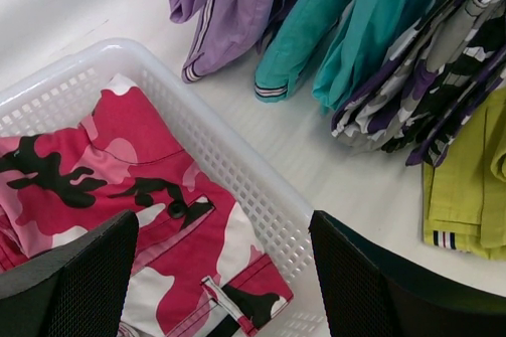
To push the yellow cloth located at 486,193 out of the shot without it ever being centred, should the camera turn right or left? left
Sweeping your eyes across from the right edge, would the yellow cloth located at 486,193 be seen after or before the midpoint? before
